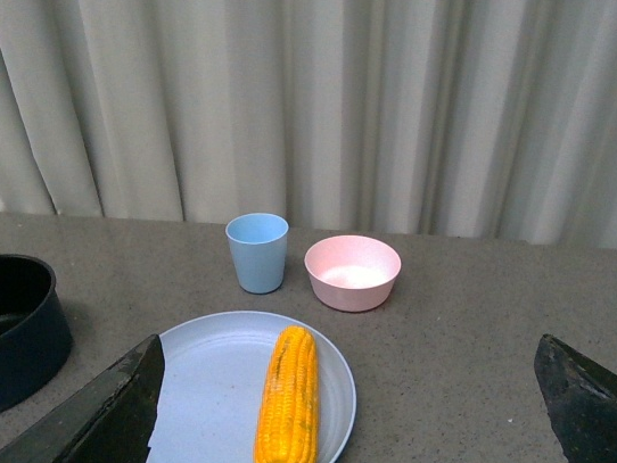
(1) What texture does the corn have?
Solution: Bumpy rows of kernels
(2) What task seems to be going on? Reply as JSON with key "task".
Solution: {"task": "moving toy food and dishes on a table"}
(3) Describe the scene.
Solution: A toy-like ear of corn lies on a pale round plate on a grey-brown tabletop, with a blue cup and a pink bowl behind it. A black pot-like container is partly in view at the left, and light grey curtains hang in the background. Dark gripper fingers show at both sides of the view.
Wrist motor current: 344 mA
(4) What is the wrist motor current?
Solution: The wrist motor current is 344 mA.
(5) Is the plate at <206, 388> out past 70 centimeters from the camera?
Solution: No
